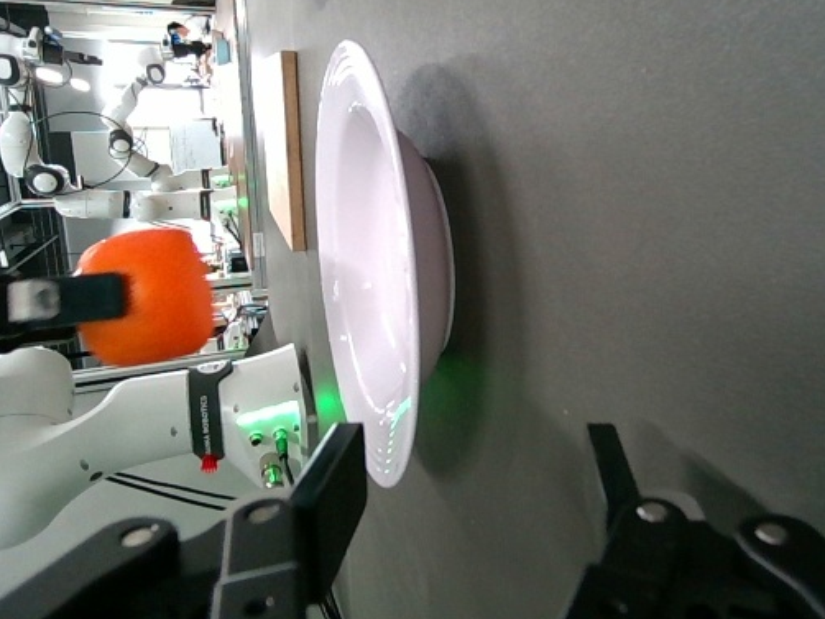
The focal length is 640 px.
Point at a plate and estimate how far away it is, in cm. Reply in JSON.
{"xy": [385, 245], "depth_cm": 36.4}
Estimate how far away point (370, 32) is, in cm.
40.0
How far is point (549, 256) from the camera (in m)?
0.205
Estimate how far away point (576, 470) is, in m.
0.198
